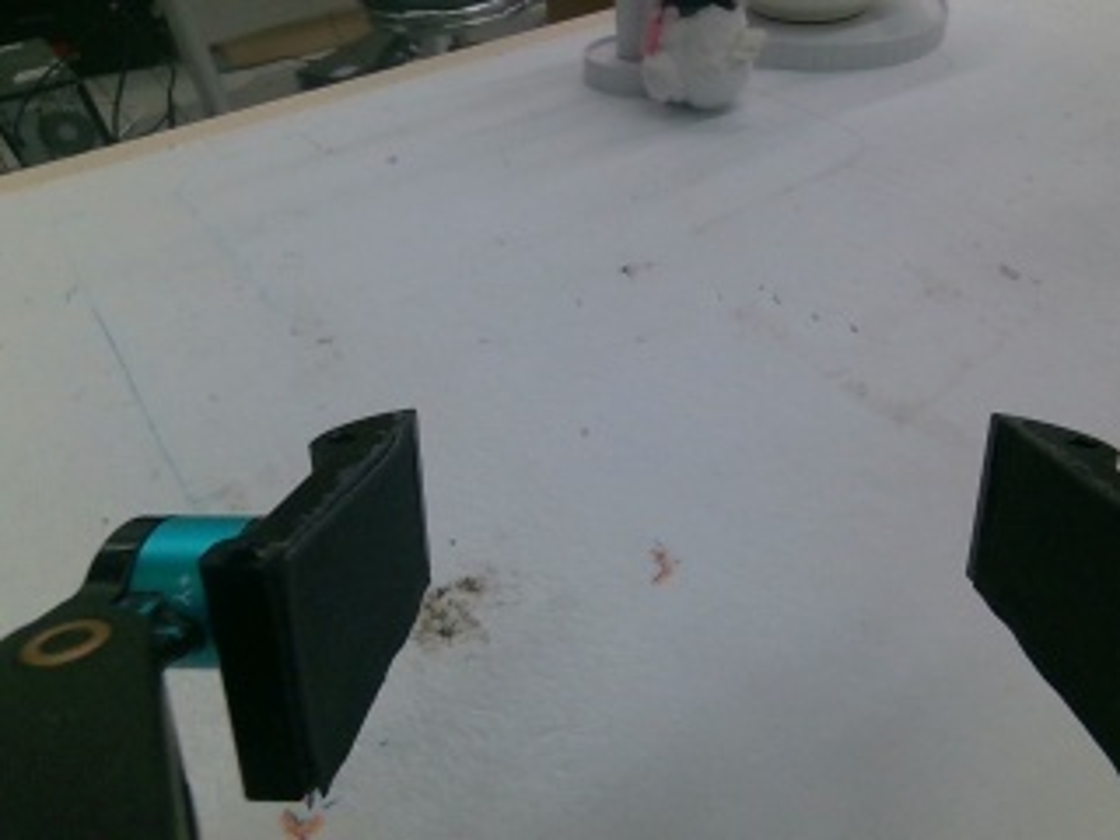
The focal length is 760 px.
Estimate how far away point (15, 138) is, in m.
1.297
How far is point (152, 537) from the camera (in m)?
0.078
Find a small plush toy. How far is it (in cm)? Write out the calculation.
Pixel: (701, 43)
Edge pixels: (645, 54), (754, 54)
Size in the image = 754 - 645 = 109 px
Physical size: about 5.4 cm
Depth = focal length * physical size / size in the image = 760 * 5.4 / 109 = 37.7 cm
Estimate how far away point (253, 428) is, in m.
0.237
